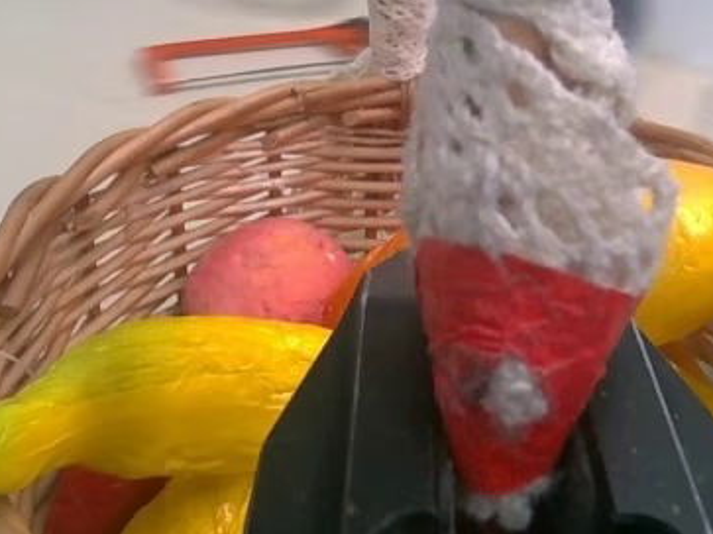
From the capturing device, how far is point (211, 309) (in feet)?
0.703

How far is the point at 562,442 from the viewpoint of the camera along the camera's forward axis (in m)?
0.062

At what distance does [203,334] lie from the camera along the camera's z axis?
0.173m

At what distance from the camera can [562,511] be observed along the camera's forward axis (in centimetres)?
6.2

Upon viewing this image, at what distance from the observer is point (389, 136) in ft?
0.889

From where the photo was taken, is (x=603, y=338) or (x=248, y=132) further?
(x=248, y=132)

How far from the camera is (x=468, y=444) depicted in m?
0.060

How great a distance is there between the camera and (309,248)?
225 millimetres

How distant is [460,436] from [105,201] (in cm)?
19.0

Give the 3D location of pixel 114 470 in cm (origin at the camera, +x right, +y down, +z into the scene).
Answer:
(-4.8, 4.1, 16.2)

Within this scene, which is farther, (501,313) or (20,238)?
(20,238)

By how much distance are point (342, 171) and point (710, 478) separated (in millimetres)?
223

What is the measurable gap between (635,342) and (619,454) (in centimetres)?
1.6

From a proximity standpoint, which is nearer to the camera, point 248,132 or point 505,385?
point 505,385

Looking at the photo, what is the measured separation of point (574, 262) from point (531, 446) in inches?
0.58

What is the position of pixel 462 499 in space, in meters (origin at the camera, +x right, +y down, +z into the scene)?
(0.009, 0.019, 0.063)

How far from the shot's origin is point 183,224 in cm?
25.1

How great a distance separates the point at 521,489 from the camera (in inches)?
2.45

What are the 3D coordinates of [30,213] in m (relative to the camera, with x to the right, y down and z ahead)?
(-0.083, -0.014, 0.204)

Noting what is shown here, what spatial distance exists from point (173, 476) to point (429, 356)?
129 millimetres

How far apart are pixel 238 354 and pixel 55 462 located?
4.1 cm
